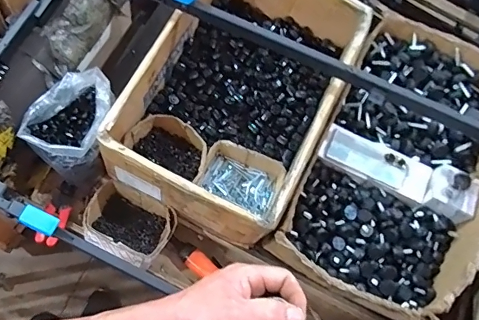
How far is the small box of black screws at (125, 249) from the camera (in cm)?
83.6
